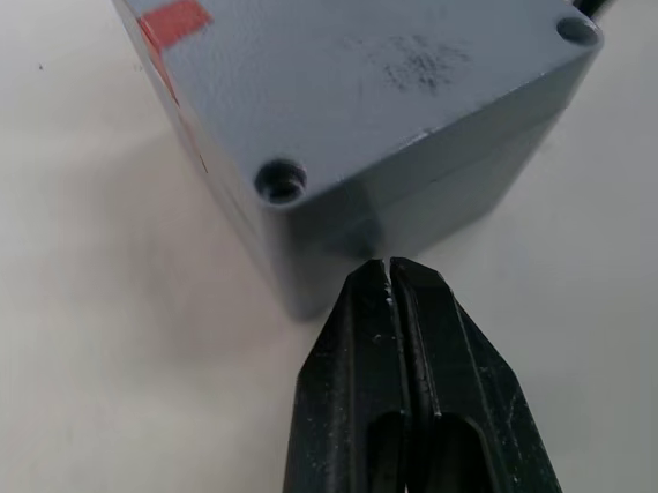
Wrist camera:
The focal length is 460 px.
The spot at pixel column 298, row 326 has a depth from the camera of 11.1 cm.
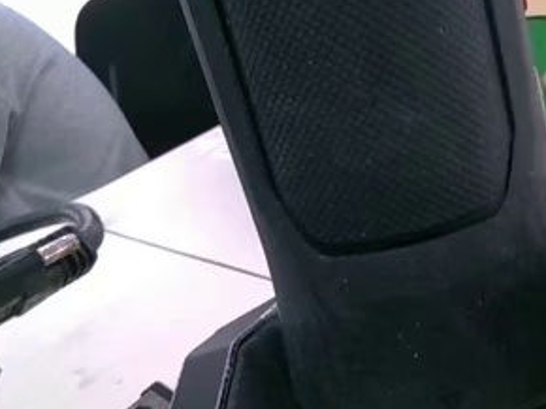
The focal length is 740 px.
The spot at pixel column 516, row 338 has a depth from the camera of 7.0 cm.
